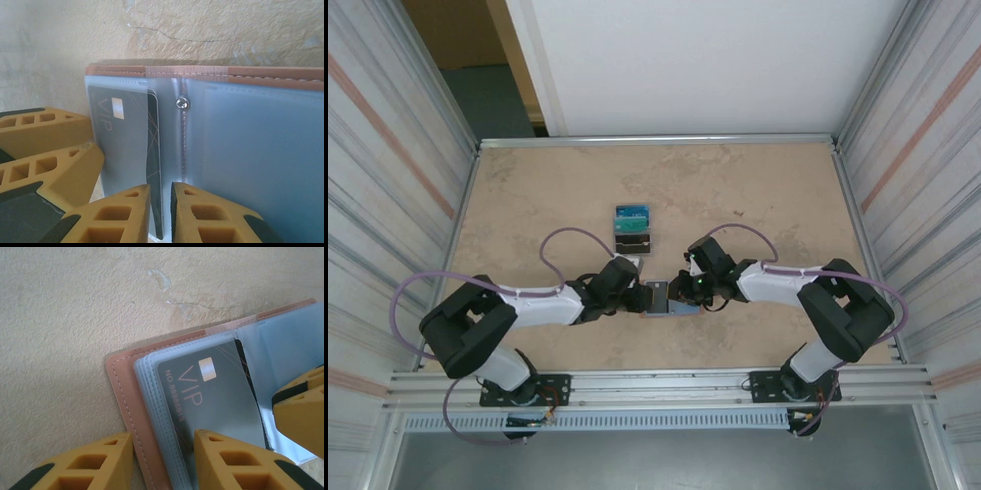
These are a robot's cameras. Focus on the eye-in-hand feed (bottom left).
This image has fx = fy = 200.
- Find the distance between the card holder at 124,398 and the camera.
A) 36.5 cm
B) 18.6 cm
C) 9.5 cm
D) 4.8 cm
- C
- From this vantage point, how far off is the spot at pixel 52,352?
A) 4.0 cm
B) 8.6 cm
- B
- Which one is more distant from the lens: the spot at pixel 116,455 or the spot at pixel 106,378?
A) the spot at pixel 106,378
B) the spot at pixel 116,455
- A
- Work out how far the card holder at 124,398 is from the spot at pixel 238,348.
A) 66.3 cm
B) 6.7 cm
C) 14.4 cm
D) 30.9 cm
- B
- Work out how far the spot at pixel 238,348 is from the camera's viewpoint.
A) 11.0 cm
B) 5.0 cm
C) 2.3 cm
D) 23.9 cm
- A
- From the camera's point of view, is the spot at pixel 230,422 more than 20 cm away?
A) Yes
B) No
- B
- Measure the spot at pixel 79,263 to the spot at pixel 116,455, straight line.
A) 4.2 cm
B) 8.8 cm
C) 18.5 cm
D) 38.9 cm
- B
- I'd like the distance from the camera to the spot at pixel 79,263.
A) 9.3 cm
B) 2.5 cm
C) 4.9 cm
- A
